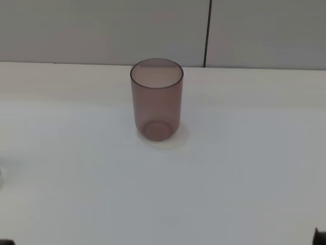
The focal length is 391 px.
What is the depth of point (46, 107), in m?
0.609
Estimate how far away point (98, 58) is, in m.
0.702
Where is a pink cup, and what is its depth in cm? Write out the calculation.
Pixel: (156, 98)
Edge pixels: (156, 58), (156, 141)
Size in pixels = 141 - 58 = 83 px
Real size ≈ 11.5 cm
Distance from the camera = focal length · real size / size in pixels = 391 · 11.5 / 83 = 54.2 cm
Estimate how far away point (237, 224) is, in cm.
45.7
